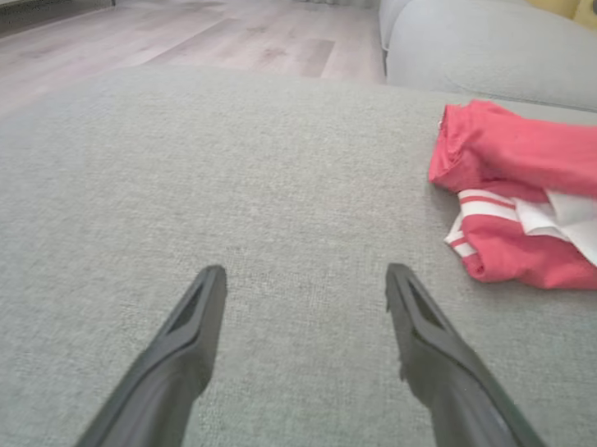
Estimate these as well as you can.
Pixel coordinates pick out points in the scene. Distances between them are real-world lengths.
the point at <448, 37> to the point at <23, 394> dist: 92.4 cm
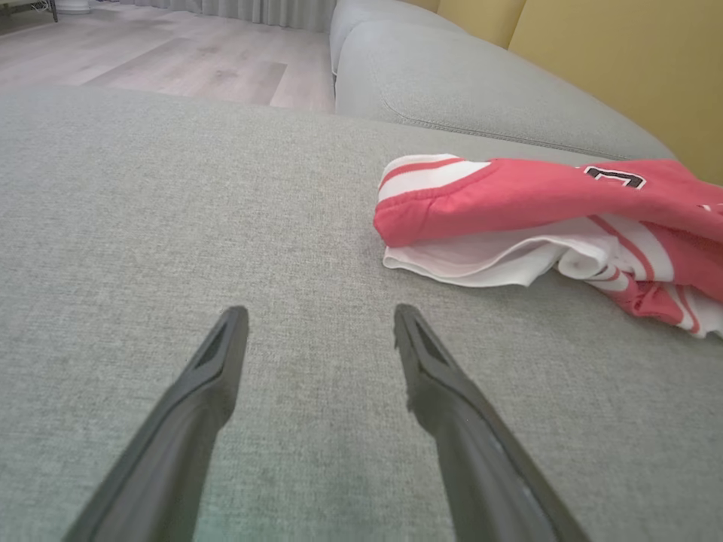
the point at <398, 229> to the point at <657, 406> dist: 13.1 cm
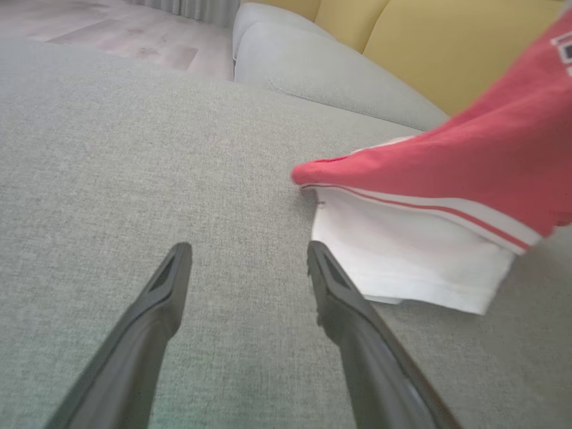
the point at <502, 226> to the point at <376, 235> dist: 7.2 cm
